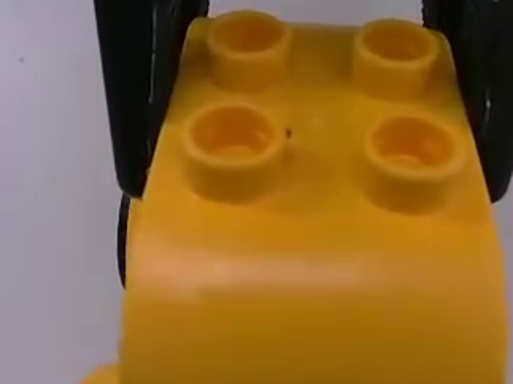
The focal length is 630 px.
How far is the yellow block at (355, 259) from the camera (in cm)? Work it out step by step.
True size ≈ 3.5 cm
Endpoints: (129, 249), (500, 267)
Size in the image = √((500 - 129)² + (267 - 249)²) = 371 px
Depth = focal length · true size / size in the image = 630 · 3.5 / 371 = 5.9 cm
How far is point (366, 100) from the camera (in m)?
0.074
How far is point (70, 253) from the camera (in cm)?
12.8
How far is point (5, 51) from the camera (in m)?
0.172
